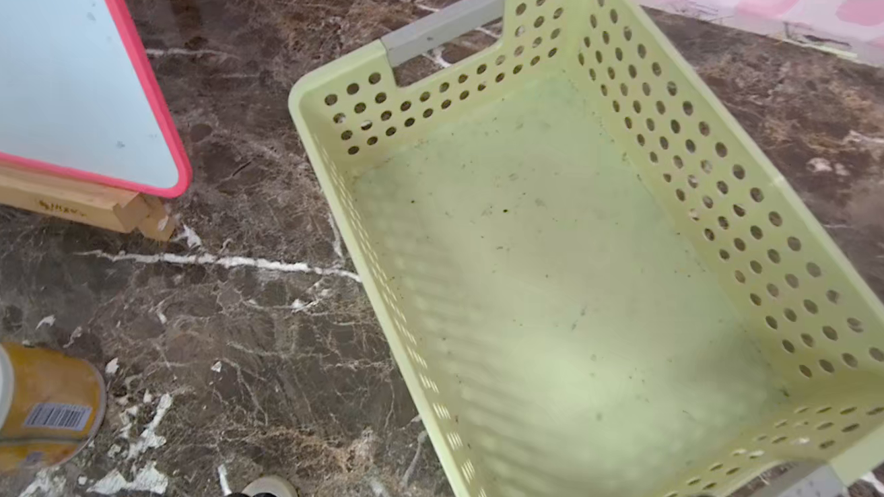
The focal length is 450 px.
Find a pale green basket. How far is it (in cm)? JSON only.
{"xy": [641, 337], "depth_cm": 29.1}
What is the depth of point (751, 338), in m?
0.29
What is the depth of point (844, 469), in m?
0.19
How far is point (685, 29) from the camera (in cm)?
36.7
